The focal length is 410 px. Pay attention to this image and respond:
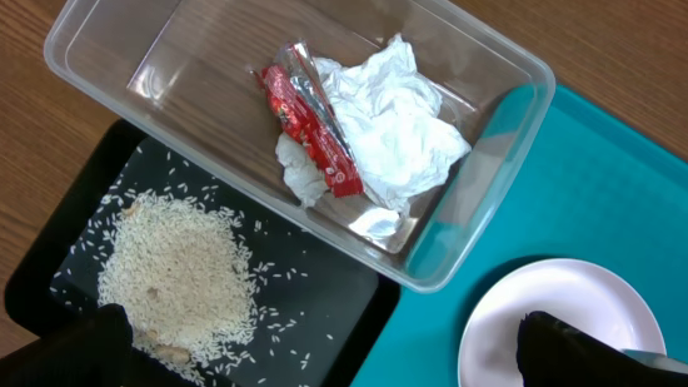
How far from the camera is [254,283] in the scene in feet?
1.169

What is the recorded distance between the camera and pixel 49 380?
67mm

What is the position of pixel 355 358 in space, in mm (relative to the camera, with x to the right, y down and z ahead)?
(10, 145, 360)

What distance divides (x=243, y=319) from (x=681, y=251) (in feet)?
1.365

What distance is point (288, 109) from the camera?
324 millimetres

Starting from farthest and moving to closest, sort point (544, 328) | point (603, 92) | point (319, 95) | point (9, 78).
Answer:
point (603, 92)
point (9, 78)
point (319, 95)
point (544, 328)

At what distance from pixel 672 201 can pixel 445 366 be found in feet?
0.887

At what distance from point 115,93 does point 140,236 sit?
12.4 cm

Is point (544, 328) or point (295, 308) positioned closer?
point (544, 328)

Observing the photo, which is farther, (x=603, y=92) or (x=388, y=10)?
(x=603, y=92)

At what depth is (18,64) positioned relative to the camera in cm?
34.6

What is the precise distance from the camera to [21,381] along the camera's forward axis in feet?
0.200

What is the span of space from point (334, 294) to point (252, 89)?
0.200 m

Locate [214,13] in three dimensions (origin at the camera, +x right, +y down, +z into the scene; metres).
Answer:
(-0.120, -0.167, 0.366)

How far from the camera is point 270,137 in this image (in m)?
0.366

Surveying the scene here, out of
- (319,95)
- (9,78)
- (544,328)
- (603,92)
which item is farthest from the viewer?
(603,92)

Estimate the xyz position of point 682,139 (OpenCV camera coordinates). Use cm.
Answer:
(33.1, -5.3, 40.7)

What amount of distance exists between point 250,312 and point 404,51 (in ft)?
0.851

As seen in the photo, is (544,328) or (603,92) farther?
(603,92)

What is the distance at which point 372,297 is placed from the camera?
36.8 cm

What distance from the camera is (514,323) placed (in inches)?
14.88

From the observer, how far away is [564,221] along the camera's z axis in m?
0.389

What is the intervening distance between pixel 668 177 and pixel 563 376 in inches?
16.57
